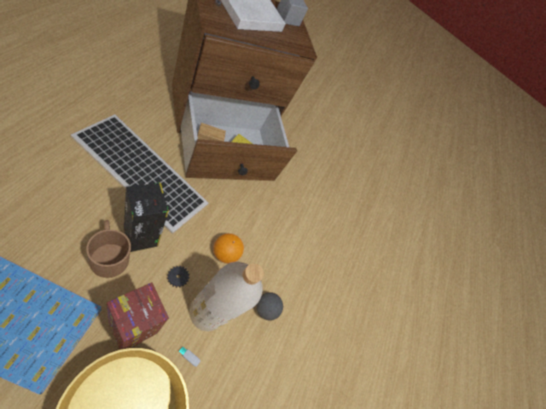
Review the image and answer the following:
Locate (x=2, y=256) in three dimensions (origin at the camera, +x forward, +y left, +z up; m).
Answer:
(0.640, 0.542, -0.103)

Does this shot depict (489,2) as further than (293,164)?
Yes

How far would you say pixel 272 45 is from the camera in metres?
0.754

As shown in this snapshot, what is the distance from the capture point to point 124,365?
633 millimetres

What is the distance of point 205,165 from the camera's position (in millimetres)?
848

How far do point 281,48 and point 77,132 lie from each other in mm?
552

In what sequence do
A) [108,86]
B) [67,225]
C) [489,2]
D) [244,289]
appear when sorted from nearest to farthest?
[244,289], [67,225], [108,86], [489,2]

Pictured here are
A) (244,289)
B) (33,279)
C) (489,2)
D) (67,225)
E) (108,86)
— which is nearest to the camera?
(244,289)

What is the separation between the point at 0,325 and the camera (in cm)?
57.0

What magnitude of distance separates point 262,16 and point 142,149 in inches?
17.78

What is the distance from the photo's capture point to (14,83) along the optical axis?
2.691 ft

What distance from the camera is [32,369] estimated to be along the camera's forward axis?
1.837 feet

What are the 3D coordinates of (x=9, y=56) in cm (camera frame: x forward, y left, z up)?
(85.0, 70.0, 39.4)

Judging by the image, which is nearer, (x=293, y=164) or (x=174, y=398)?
(x=174, y=398)

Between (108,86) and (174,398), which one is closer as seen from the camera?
(174,398)

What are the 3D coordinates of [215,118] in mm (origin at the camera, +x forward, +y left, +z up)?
(982, 177, 266)

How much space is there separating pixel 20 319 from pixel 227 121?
27.92 inches

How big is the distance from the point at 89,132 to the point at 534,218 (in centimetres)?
191.8

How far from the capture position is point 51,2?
3.253ft

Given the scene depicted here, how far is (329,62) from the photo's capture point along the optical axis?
1.481 meters

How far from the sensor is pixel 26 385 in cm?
54.7

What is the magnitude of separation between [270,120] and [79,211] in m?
0.587

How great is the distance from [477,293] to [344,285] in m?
0.572
